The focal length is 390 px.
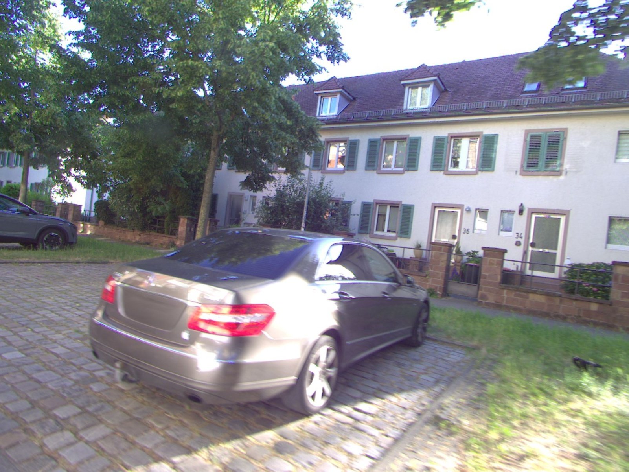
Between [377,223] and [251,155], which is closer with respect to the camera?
[251,155]

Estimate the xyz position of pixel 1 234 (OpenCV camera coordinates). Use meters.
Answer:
(-8.84, -0.04, 11.32)

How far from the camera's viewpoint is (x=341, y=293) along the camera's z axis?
347 centimetres

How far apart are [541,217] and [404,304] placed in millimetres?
11222

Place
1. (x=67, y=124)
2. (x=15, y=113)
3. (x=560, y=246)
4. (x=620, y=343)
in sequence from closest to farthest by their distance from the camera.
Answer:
1. (x=620, y=343)
2. (x=560, y=246)
3. (x=15, y=113)
4. (x=67, y=124)

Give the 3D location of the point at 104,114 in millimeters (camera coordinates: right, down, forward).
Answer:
(-5174, -2873, 9856)

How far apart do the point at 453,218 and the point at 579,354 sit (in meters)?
10.1

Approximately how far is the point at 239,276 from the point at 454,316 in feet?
19.9

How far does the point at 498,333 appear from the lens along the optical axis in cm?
630

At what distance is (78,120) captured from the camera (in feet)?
60.1

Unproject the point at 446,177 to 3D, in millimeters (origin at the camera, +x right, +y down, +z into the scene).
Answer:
(5230, -2240, 15282)

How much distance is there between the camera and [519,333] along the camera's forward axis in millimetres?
6402

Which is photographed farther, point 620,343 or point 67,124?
point 67,124

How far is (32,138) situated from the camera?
1874 cm

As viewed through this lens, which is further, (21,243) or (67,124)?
(67,124)

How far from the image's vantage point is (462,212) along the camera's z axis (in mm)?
14838

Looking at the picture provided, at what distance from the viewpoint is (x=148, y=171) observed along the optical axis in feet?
40.7

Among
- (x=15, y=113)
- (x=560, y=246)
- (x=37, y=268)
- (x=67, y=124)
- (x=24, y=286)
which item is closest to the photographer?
(x=24, y=286)

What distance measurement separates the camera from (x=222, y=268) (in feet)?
10.4

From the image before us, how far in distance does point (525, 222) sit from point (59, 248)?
49.7 ft

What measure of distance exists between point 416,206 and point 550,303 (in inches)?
279

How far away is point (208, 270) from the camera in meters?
3.00

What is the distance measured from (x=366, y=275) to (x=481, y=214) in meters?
12.3
